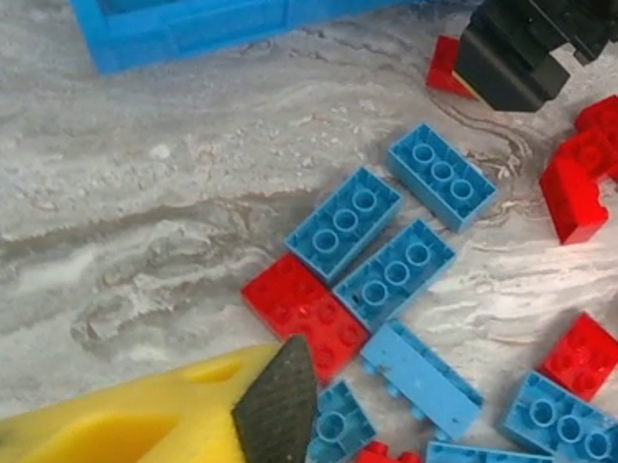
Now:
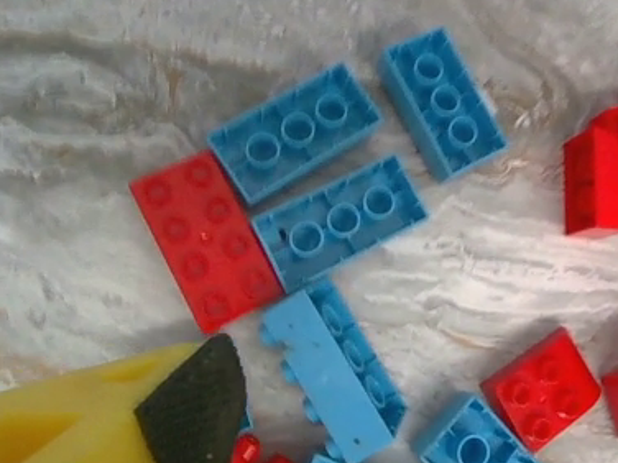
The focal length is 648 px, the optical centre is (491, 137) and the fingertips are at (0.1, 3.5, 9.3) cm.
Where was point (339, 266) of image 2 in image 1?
[403, 309]
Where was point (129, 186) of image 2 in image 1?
[240, 294]
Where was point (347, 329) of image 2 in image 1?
[424, 350]
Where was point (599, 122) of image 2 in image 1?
[558, 155]
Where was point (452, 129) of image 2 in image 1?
[453, 190]
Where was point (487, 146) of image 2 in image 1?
[482, 195]
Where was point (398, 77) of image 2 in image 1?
[404, 165]
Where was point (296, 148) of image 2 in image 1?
[348, 233]
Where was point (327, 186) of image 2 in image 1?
[378, 253]
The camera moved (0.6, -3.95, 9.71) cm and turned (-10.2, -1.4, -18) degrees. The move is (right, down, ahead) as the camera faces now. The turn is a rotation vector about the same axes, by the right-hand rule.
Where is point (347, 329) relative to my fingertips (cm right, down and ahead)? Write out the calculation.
Match in image 1: (424, 350)
Lens distortion: small
With the camera's turn undone = (424, 350) rotated by (10.2, 1.4, 18) degrees = (400, 202)
Disparity in y = 202 − 329 = -127 px
Pixels from centre = 202 − 137 = 65 px
Depth = (focal length × move down − pixels from centre × move ahead) ÷ disparity = (648 × (-3.95) − 65 × 9.71) ÷ (-127) = (-2559.6 − 631.15) ÷ (-127) = -3190.75 ÷ (-127) = 25.1 cm
Right of the camera = (x − centre x) × depth ÷ focal length = (347 − 491) × 25.1 ÷ 648 = -5.6 cm
Down from the camera = (y − centre y) × depth ÷ focal length = (329 − 137) × 25.1 ÷ 648 = 7.4 cm
Offset = (right, down, depth) − fingertips = (-5.6, 7.4, 25.1) − (0.1, 3.5, 9.3) = (-5.7, 3.9, 15.8) cm
Between the fingers? no
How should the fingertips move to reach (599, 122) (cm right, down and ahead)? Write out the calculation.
Match in image 1: (558, 155)
Lens distortion: small
With the camera's turn undone = (558, 155) rotated by (10.2, 1.4, 18) degrees = (584, 63)
Disparity in y = 63 − 122 = -59 px
Pixels from centre = 63 − 137 = -74 px
Depth = (focal length × move down − pixels from centre × move ahead) ÷ disparity = (648 × (-3.95) − (-74) × 9.71) ÷ (-59) = (-2559.6 − (-718.54)) ÷ (-59) = -1841.06 ÷ (-59) = 31.2 cm
Right of the camera = (x − centre x) × depth ÷ focal length = (599 − 491) × 31.2 ÷ 648 = 5.2 cm
Down from the camera = (y − centre y) × depth ÷ focal length = (122 − 137) × 31.2 ÷ 648 = -0.7 cm
Offset = (right, down, depth) − fingertips = (5.2, -0.7, 31.2) − (0.1, 3.5, 9.3) = (5.1, -4.2, 21.9) cm
Between the fingers? no
